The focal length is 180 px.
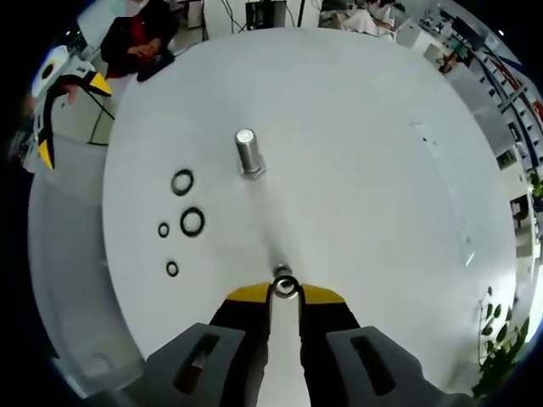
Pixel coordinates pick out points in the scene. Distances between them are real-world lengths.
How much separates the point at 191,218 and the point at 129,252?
0.376 ft

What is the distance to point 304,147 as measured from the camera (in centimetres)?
21.9

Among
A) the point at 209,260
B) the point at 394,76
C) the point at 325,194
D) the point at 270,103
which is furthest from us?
the point at 394,76

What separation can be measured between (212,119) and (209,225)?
153 mm

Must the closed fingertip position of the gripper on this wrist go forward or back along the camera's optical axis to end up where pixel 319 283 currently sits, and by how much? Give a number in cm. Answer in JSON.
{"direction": "forward", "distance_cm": 5.5}

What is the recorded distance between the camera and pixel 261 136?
0.221 meters

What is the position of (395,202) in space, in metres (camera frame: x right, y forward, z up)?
(0.158, 0.205, 0.007)

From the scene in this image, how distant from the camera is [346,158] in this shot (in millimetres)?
217

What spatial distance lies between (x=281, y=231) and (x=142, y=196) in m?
0.197

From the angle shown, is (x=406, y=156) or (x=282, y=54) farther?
(x=282, y=54)

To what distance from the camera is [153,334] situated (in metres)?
0.153

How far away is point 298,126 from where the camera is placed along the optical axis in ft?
0.744

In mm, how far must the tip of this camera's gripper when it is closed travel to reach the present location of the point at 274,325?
80

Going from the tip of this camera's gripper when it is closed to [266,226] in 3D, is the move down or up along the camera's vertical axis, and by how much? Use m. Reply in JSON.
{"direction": "up", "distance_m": 0.041}

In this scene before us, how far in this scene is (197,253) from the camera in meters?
0.184

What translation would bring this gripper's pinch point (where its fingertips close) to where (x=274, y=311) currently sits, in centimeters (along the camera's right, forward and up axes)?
(-0.8, 4.6, -5.1)

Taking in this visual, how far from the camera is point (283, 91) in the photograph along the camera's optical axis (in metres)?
0.245

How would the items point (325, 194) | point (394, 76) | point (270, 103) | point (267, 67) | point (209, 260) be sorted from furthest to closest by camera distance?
point (394, 76) > point (267, 67) > point (270, 103) > point (325, 194) > point (209, 260)

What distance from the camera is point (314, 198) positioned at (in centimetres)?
20.3

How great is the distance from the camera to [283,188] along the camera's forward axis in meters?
0.205

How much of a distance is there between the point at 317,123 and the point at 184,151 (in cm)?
18.9

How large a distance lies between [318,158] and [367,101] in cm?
17.0

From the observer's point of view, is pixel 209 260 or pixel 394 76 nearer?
pixel 209 260

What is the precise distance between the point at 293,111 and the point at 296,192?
4.91 inches

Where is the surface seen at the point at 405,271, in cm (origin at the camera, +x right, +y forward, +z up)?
(16.9, 18.3, -8.5)

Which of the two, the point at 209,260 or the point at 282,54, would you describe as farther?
the point at 282,54

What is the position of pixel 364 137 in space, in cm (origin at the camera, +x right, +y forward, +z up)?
(12.6, 22.7, 10.2)
